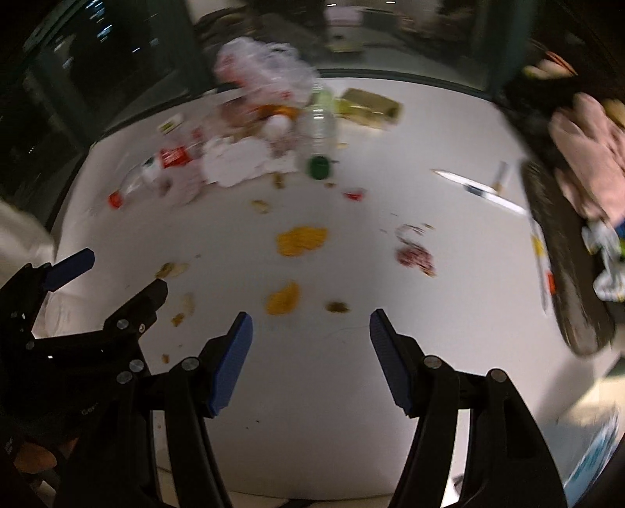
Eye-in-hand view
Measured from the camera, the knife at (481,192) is 304 mm away.
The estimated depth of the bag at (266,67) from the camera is 284 mm.
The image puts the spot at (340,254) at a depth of 284 mm.
